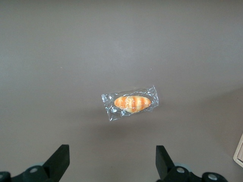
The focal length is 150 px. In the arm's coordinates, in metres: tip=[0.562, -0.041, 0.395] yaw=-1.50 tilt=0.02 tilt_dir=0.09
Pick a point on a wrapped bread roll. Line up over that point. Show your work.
Wrapped bread roll: at (131, 103)
Spot straight below the gripper: (118, 92)
Gap right in the picture: about 0.046 m
Gap up in the picture: about -0.039 m
Picture right, in the arm's axes = (cos(yaw), sin(yaw)) = (cos(-1.50), sin(-1.50)) = (0.071, -0.997)
Picture up, in the arm's axes = (-sin(yaw), cos(yaw)) = (0.997, 0.071)
Move = gap right * picture right + gap up * picture up = 0.046 * (0.071, -0.997) + (-0.039) * (0.997, 0.071) = (-0.036, -0.049) m
Goal = tip + move = (0.562, -0.041) + (-0.036, -0.049) = (0.526, -0.090) m
Distance to move = sqrt((-0.036)^2 + (-0.049)^2) = 0.061 m
Lined up already (within 0.02 m)? 0.061 >= 0.02, so no
